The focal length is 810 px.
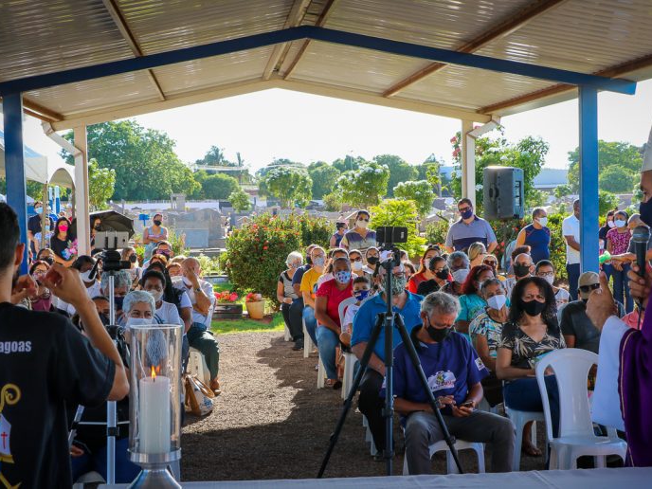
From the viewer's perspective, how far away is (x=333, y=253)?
9297mm

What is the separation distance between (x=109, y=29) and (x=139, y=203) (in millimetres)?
71799

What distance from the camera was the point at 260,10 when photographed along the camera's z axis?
8.55 m

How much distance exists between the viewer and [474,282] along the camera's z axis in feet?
23.7

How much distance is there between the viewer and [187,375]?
7.08 metres

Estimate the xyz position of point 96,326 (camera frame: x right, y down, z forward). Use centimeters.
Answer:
(-58, 21, 208)

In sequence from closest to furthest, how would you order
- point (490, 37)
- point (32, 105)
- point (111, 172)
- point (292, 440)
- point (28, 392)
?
point (28, 392) → point (292, 440) → point (490, 37) → point (32, 105) → point (111, 172)

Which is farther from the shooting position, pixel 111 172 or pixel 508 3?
pixel 111 172

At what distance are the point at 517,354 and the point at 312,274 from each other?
4502 mm

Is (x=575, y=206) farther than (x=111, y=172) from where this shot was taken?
No

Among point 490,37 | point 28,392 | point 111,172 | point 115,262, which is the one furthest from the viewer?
point 111,172

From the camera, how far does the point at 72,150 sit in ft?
41.9

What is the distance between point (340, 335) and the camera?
766cm

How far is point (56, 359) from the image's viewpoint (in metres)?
1.94

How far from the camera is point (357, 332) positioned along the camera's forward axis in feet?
20.5

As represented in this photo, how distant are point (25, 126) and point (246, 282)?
6268 mm

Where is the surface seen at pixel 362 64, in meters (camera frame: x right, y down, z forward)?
(0.51, -2.52, 11.39)

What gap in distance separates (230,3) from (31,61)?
83.7 inches

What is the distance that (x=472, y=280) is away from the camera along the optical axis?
724cm

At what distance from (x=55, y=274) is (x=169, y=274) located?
6622 mm

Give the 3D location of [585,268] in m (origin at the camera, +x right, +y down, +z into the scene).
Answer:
(2.98, 0.28, 9.29)

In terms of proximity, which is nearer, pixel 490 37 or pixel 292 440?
pixel 292 440

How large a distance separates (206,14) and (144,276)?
9.25 feet
